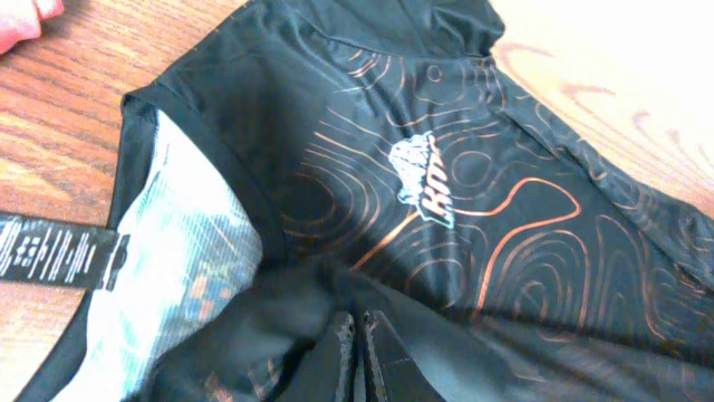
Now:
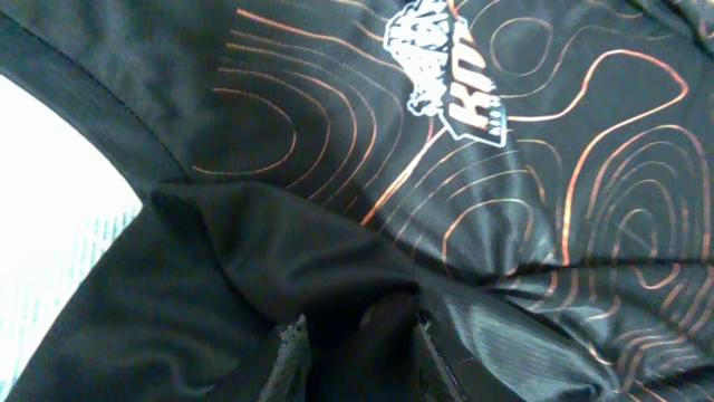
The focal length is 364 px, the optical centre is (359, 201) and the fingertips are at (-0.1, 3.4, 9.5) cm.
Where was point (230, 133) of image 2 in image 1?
[301, 199]
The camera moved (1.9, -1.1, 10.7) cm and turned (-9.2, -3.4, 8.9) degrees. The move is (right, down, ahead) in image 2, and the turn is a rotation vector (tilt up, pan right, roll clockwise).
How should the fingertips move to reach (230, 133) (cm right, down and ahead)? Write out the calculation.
Same point in image 1: (301, 199)
Lens distortion: small
With the camera's turn undone = (301, 199) rotated by (9.2, 3.4, -8.9) degrees = (318, 148)
Parallax in x = 318 − 230 = 88 px
Pixels from centre = 318 − 359 = -41 px
Depth = (focal length × move right − pixels from centre × move ahead) ÷ parallax = (364 × 1.9 − (-41) × 10.7) ÷ 88 = (691.6 − (-438.7)) ÷ 88 = 1130.3 ÷ 88 = 12.8 cm
Right of the camera = (x − centre x) × depth ÷ focal length = (230 − 359) × 12.8 ÷ 364 = -4.5 cm
Down from the camera = (y − centre y) × depth ÷ focal length = (133 − 201) × 12.8 ÷ 364 = -2.4 cm
Offset = (right, down, depth) − fingertips = (-4.5, -2.4, 12.8) − (-0.1, 3.4, 9.5) = (-4.4, -5.8, 3.3) cm
If I closed now, would that point be between the fingertips? no
